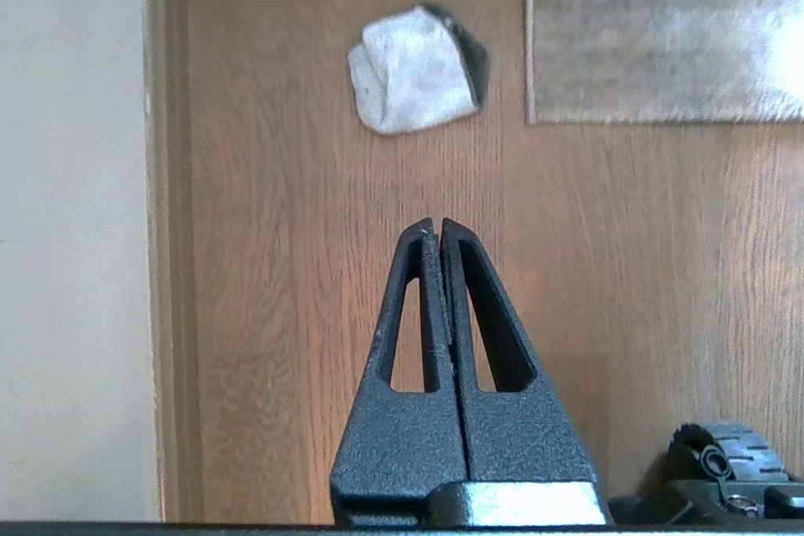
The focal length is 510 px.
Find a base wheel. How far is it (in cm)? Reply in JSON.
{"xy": [728, 451], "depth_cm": 50.2}
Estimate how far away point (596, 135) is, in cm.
59.6
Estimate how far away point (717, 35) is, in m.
0.57
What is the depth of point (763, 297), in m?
0.60
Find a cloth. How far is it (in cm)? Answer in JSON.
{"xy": [412, 74], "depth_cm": 55.2}
